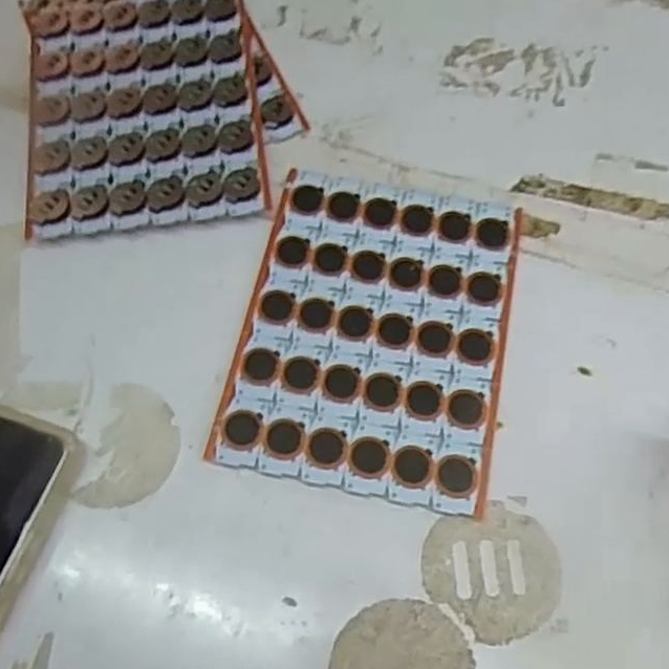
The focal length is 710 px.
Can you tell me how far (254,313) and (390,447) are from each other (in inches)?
3.46

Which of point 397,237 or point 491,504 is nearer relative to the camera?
point 491,504

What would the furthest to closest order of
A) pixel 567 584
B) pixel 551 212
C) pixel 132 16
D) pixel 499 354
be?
pixel 132 16 → pixel 551 212 → pixel 499 354 → pixel 567 584

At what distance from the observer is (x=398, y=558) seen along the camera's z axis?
0.28 meters

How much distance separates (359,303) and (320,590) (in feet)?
0.42

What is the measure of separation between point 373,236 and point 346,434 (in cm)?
10.1

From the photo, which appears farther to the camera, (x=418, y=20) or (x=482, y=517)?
(x=418, y=20)

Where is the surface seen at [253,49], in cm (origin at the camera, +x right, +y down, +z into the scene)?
(-4.5, -15.8, 40.1)

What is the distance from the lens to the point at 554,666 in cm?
26.9

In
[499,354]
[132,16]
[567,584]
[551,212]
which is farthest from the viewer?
[132,16]

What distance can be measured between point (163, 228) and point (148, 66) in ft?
0.33

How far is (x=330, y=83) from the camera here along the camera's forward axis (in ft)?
1.29

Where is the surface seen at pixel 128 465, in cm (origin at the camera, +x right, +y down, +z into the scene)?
(-8.7, 5.5, 30.1)

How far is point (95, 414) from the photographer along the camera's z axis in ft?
1.02

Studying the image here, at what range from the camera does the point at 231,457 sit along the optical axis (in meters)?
0.30

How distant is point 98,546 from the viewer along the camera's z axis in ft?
0.93

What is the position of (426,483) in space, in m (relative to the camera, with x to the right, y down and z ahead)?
(0.038, 0.061, 0.292)

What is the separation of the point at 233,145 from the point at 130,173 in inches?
2.07

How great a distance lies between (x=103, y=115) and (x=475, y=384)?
23.1 centimetres

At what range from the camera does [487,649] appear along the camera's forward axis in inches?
10.65

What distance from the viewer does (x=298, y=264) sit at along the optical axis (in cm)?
33.9

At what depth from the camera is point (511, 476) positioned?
0.30 m

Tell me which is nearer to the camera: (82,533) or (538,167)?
(82,533)
